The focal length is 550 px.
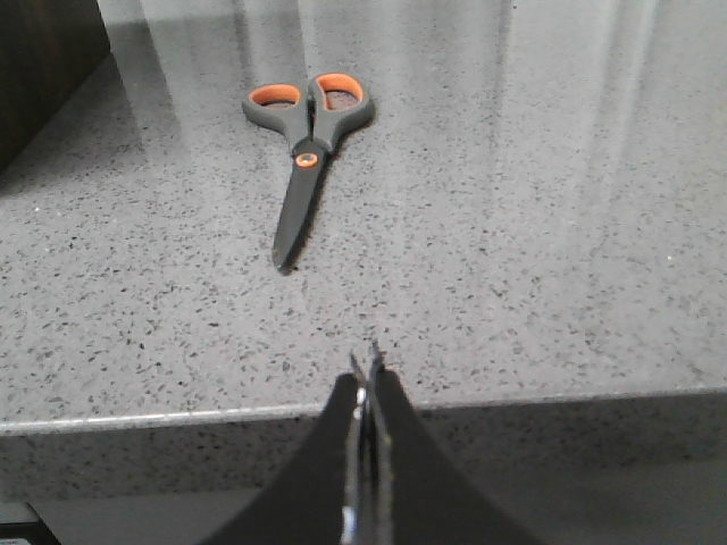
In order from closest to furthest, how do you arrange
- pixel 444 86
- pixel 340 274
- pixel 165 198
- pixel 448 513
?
pixel 448 513
pixel 340 274
pixel 165 198
pixel 444 86

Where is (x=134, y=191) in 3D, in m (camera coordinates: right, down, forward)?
(-0.115, -0.034, 0.275)

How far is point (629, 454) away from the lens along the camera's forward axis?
175 millimetres

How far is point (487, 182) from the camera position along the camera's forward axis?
0.879ft

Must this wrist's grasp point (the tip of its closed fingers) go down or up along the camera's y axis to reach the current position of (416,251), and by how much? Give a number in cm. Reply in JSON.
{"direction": "up", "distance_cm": 3.6}

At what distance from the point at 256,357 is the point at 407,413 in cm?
10.0

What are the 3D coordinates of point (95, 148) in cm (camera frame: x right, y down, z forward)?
(-15.3, -6.3, 31.6)

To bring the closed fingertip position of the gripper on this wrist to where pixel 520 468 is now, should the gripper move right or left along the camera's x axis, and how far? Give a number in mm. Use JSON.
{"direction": "right", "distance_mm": 48}

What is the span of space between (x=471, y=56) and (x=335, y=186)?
21.0cm

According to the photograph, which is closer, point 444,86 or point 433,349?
point 433,349

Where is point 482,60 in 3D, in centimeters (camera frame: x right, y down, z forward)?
(8.3, -14.6, 40.8)

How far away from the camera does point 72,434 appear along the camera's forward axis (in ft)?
0.55

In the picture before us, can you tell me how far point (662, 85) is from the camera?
1.161 feet

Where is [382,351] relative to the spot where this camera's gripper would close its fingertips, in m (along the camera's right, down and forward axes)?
(0.004, -0.002, 0.066)

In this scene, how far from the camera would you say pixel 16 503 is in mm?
187

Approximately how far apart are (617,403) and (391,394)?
9.6 cm

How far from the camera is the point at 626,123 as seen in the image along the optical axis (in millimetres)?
312

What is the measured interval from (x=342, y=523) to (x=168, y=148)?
0.29 metres

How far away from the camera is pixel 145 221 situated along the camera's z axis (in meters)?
0.25

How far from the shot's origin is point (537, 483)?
0.18 m

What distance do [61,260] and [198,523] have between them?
4.75 inches

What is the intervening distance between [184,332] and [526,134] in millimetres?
210

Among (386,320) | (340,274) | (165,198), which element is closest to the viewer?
(386,320)

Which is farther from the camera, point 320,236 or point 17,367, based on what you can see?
point 320,236

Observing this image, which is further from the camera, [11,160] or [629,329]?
[11,160]

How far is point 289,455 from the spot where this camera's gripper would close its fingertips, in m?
0.07

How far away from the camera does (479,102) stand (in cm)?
34.7
